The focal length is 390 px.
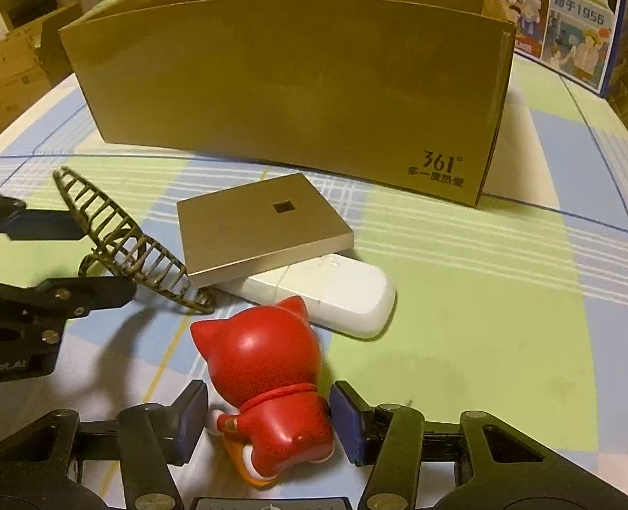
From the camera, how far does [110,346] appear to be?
0.19 metres

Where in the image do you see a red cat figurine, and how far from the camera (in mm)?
[266, 352], 121 mm

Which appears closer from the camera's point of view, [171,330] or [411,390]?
[411,390]

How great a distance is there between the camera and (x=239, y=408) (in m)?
0.12

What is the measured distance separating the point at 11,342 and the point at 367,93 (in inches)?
8.60

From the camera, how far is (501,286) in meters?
0.21

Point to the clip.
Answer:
(129, 247)

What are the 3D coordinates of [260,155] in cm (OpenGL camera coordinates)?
(-3.8, 7.5, -28.8)

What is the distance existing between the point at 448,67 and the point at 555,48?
407 mm

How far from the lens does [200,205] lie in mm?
233

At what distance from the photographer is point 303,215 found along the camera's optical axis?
0.718 ft

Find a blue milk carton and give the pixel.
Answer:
[552,9]

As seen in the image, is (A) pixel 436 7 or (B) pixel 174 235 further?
(B) pixel 174 235

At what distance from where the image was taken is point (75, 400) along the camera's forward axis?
0.540ft

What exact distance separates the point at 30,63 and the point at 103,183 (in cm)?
98.8

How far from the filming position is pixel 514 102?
0.37m

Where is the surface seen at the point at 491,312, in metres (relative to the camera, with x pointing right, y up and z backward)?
(0.096, -0.028, -0.197)

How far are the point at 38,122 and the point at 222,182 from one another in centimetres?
33.7

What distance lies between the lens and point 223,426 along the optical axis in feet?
0.40

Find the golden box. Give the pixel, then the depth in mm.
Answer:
(261, 225), 214 mm

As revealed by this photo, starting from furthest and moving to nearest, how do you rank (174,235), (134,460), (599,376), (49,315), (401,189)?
1. (401,189)
2. (174,235)
3. (599,376)
4. (49,315)
5. (134,460)
